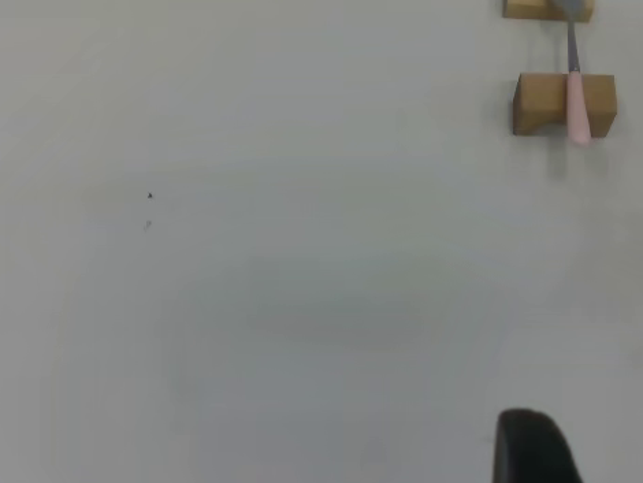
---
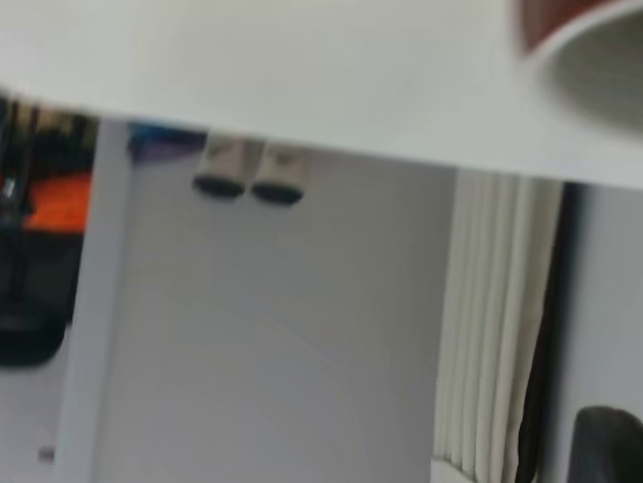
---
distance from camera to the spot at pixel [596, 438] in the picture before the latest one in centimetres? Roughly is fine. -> around 47 centimetres
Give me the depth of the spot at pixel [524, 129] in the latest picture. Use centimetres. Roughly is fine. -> around 55 centimetres
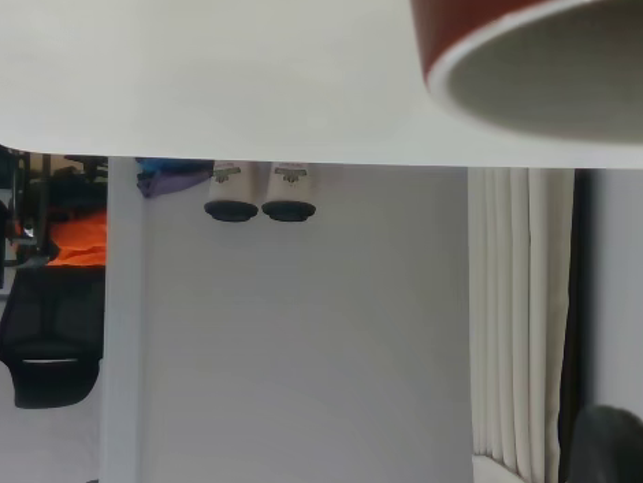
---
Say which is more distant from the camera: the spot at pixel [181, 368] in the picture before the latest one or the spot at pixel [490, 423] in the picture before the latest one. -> the spot at pixel [181, 368] in the picture before the latest one
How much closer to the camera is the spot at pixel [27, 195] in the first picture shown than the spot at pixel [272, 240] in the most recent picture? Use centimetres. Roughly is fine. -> 110 centimetres
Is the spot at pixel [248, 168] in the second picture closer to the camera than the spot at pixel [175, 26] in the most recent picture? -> no
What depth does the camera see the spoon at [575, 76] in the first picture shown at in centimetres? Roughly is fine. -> around 54 centimetres
